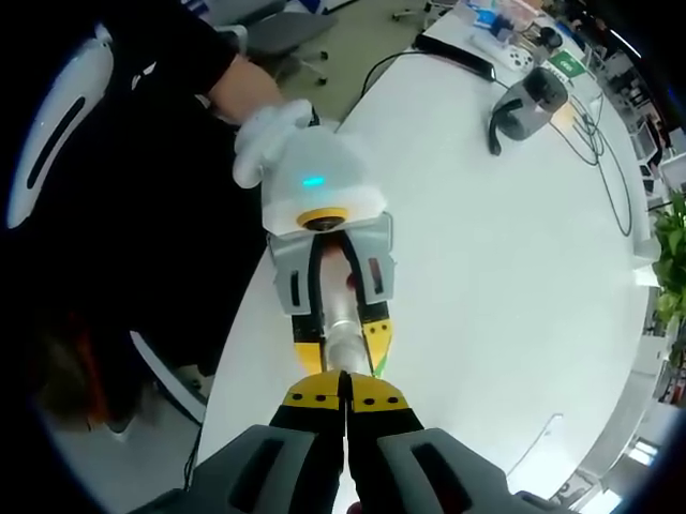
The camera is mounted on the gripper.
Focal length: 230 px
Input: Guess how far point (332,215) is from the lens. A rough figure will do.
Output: 11 centimeters
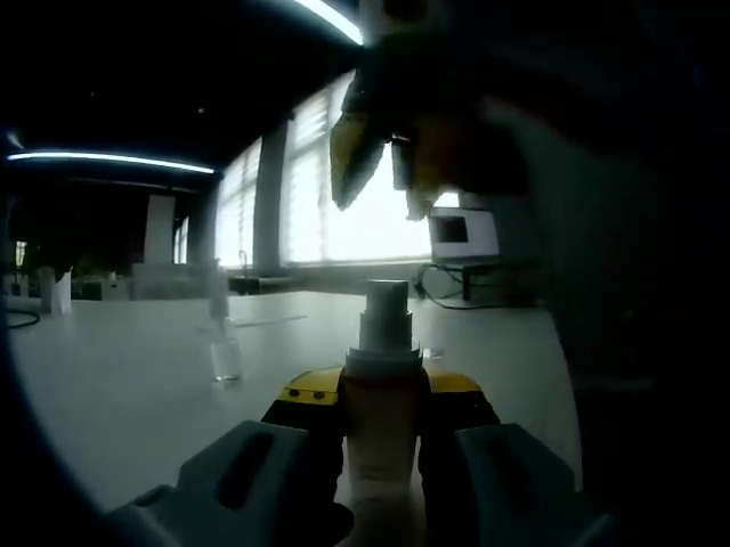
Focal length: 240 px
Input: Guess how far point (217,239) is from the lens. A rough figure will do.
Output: 351 centimeters
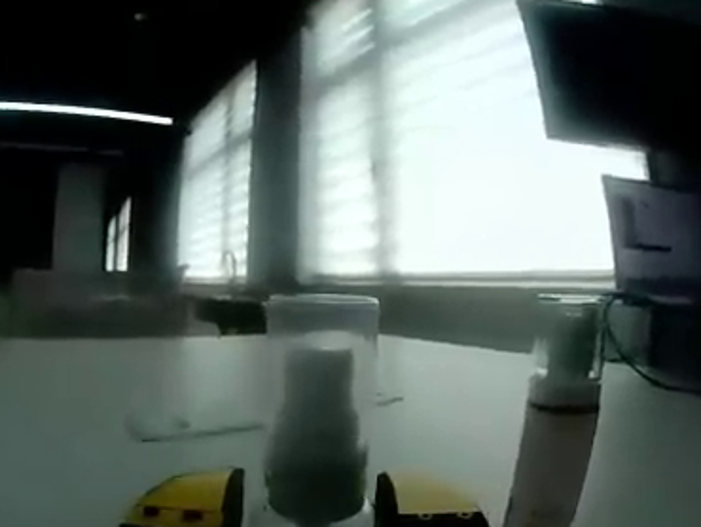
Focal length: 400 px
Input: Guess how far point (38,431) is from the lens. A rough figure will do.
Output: 23 centimeters
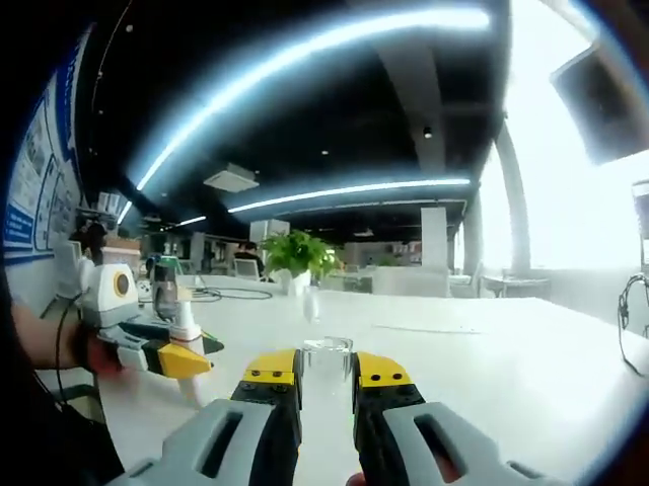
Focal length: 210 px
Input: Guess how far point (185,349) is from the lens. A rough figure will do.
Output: 14 centimeters
